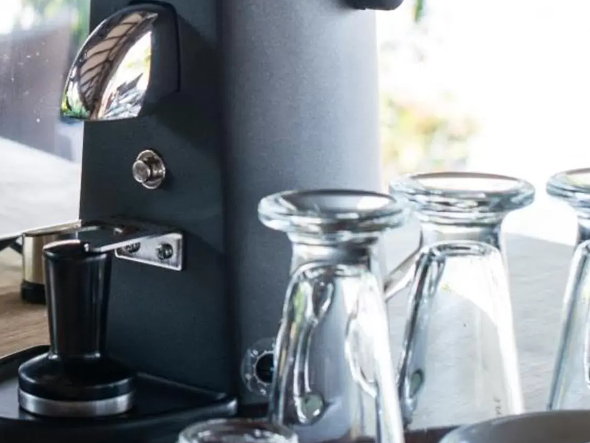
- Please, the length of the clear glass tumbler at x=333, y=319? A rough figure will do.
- Around 13cm long.
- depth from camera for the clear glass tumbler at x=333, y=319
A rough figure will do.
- It's about 151cm away.
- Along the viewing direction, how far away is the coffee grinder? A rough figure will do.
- Somewhere near 168cm.
